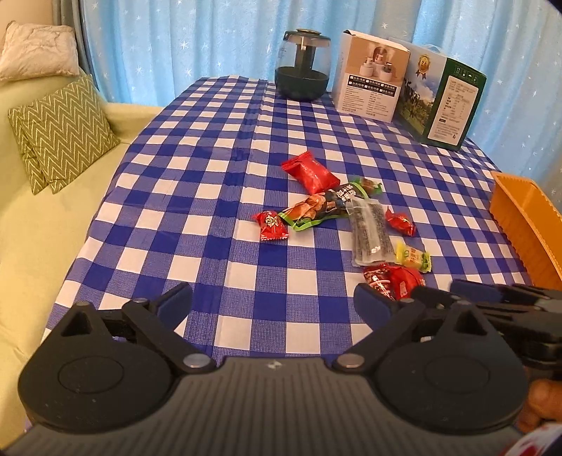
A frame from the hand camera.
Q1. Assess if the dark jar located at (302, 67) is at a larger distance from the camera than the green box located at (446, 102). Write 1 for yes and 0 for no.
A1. 1

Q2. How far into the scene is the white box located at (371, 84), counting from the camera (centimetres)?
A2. Roughly 47.8 centimetres.

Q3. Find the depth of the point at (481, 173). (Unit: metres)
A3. Around 0.434 metres.

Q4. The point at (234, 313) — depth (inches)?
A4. The depth is 8.2 inches.

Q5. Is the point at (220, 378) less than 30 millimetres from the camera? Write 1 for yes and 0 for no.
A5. 0

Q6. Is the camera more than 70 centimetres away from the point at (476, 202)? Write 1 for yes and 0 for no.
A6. 0

